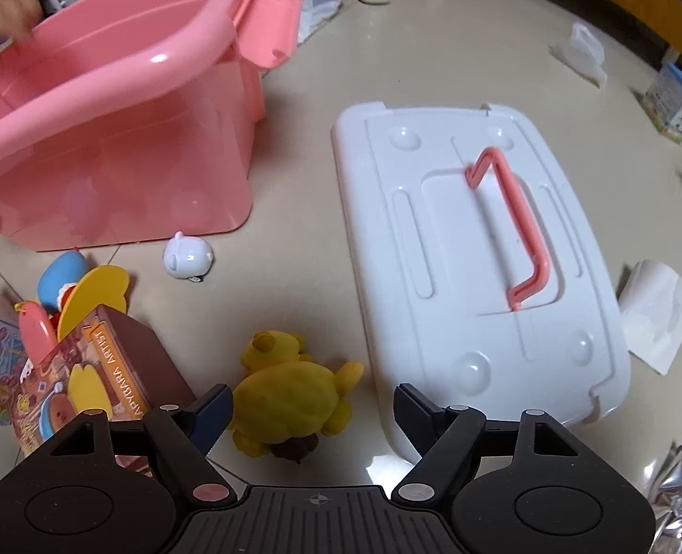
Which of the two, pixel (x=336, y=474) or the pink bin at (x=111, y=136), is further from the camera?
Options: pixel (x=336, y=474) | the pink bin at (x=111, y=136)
pixel (x=336, y=474)

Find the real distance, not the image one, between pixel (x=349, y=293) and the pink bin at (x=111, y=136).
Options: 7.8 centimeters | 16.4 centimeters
16.4 centimeters

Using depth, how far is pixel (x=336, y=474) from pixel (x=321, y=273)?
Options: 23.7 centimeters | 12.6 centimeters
12.6 centimeters

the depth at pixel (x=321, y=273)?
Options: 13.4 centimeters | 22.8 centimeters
22.8 centimeters

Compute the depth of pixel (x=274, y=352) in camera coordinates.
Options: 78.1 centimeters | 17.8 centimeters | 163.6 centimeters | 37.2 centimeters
17.8 centimeters

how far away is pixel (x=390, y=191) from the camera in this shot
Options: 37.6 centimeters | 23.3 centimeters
23.3 centimeters

